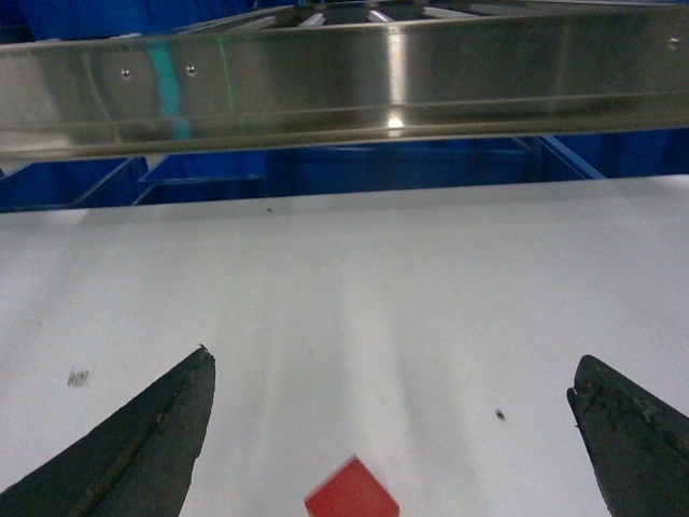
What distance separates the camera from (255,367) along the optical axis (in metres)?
0.322

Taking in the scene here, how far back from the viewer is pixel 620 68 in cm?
37.1

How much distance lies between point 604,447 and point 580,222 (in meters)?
0.402

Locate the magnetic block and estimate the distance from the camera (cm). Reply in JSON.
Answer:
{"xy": [352, 491], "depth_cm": 21.1}

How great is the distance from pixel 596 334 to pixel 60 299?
1.499 ft

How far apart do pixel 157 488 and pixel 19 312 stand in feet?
1.310

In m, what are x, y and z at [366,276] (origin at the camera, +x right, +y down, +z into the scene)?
(0.012, 0.008, 0.391)

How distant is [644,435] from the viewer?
7.7cm

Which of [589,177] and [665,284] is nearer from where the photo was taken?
[665,284]

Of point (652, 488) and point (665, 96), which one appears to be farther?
point (665, 96)

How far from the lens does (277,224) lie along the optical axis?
1.495 feet

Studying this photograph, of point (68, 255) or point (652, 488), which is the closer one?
point (652, 488)

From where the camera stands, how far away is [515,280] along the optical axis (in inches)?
14.90

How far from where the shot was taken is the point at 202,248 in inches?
17.02

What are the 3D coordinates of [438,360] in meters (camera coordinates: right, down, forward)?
(0.063, 0.068, 0.319)

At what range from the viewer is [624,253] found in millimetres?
400

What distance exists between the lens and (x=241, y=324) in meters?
0.355

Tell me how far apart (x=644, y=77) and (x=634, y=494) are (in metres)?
0.414
